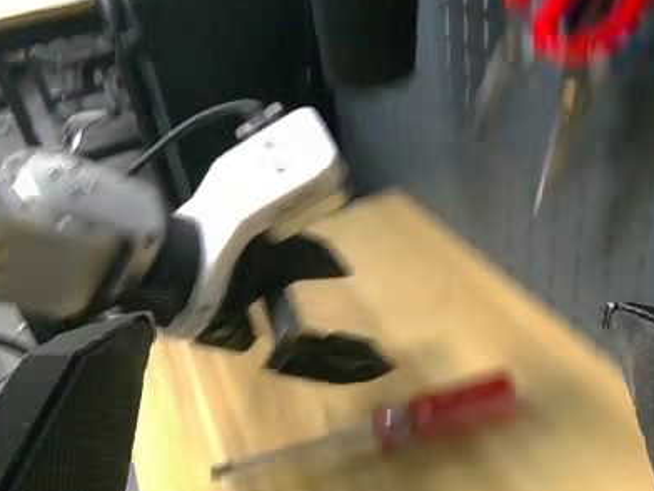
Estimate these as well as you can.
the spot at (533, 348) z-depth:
0.42 m
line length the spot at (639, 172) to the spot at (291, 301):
0.18 m
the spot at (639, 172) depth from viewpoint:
0.32 m
